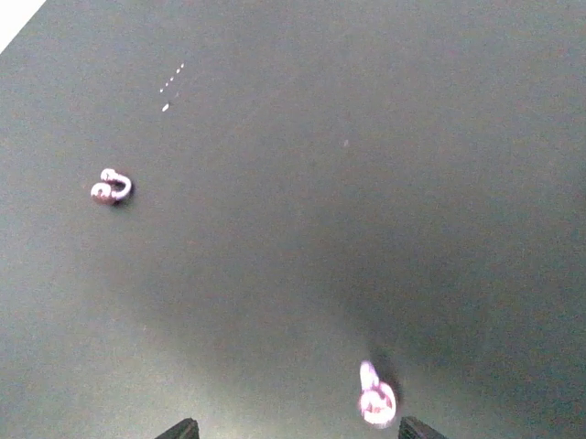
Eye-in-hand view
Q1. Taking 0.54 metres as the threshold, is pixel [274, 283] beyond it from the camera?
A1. No

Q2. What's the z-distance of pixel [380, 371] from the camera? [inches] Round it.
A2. 8 inches

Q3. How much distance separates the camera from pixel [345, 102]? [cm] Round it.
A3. 26 centimetres

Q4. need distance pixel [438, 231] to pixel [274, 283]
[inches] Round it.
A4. 4 inches

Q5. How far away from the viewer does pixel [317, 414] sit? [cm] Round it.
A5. 20 centimetres

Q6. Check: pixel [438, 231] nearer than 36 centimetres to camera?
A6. Yes

